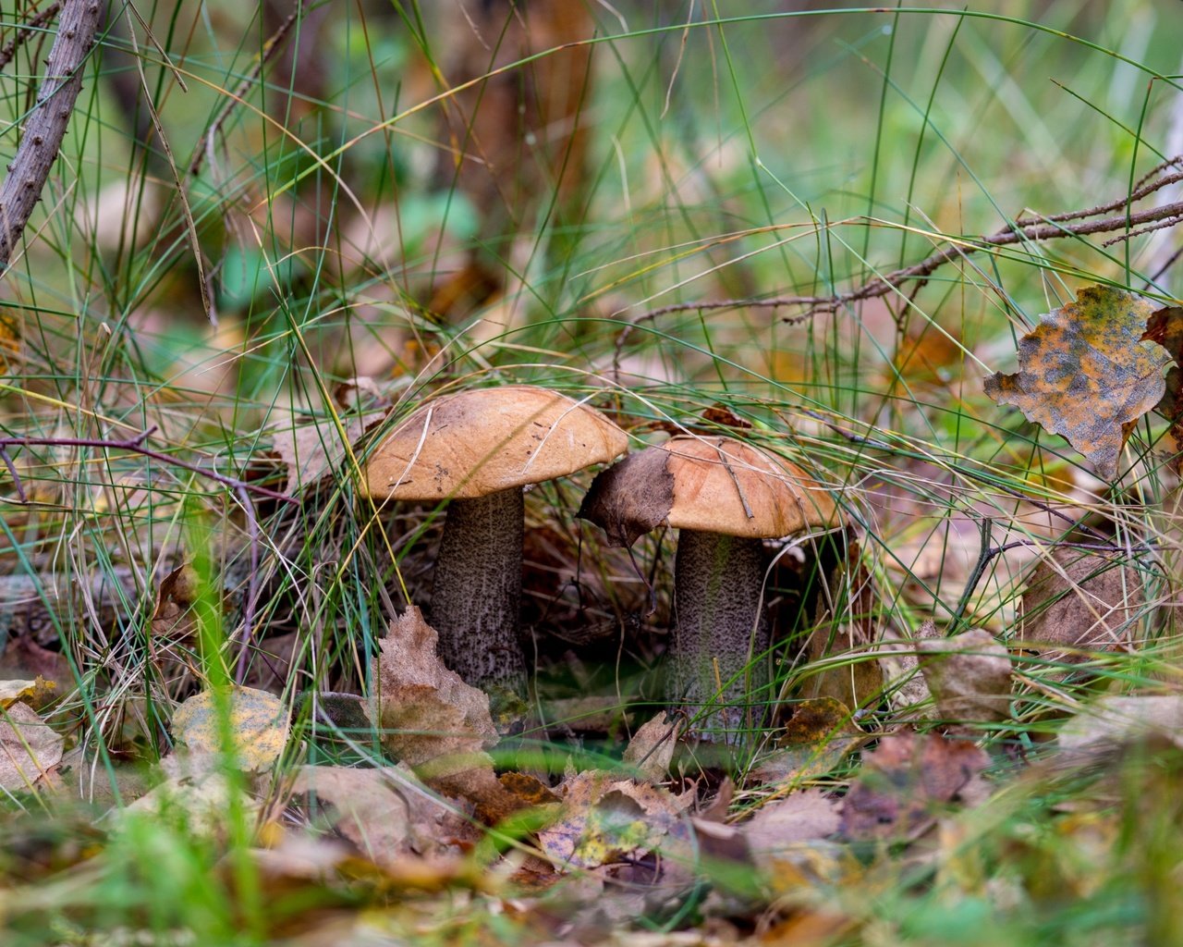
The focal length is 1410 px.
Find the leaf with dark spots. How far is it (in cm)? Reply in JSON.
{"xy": [1087, 372], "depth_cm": 42.4}
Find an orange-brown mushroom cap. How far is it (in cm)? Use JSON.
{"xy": [489, 444], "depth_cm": 41.1}
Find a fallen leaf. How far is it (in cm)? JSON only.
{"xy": [438, 718], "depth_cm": 39.6}
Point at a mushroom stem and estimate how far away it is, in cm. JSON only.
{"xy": [718, 629], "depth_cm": 46.1}
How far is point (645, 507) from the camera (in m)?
0.423
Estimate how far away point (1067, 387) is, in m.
0.427
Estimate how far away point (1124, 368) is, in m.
0.420
